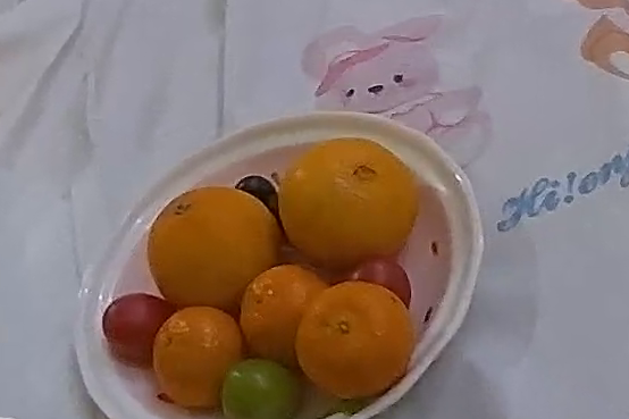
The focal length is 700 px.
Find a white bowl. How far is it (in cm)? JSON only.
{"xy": [441, 257], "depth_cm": 30.9}
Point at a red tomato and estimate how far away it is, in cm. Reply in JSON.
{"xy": [131, 319], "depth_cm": 31.4}
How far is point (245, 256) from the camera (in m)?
0.31
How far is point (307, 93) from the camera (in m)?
0.43
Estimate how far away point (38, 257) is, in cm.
38.5
